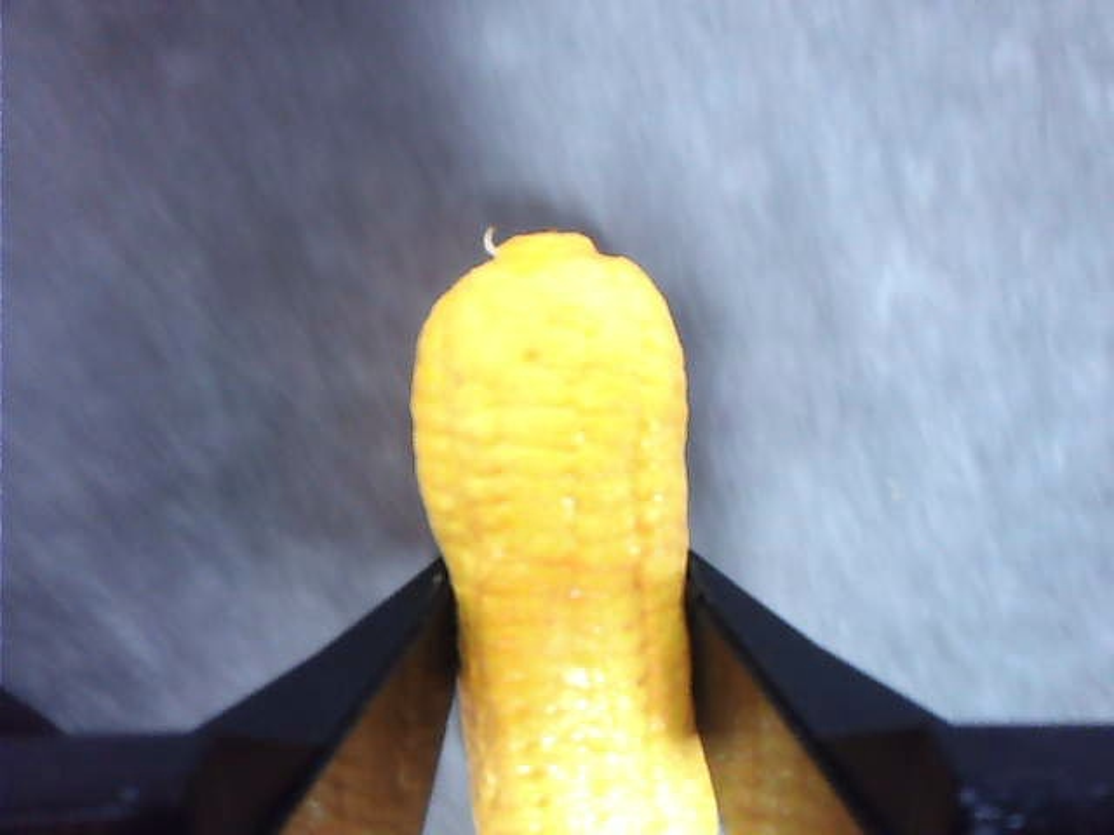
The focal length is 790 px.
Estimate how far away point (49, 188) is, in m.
0.135
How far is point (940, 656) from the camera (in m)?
0.100
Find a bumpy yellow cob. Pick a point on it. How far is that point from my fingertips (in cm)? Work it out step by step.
Where the fingertips would meet: pixel (569, 578), depth ≈ 13.3 cm
Bumpy yellow cob: pixel (550, 409), depth ≈ 10.9 cm
Ahead = object depth − fingertip depth = 10.9 − 13.3 = -2.4 cm
Right of the fingertips ≈ -0.3 cm
Down from the fingertips ≈ -2.8 cm
Straight-line distance = √(ahead² + right² + down²) = √((-2.4)² + (-0.3)² + (-2.8)²) = 3.7 cm
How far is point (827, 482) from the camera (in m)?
0.163
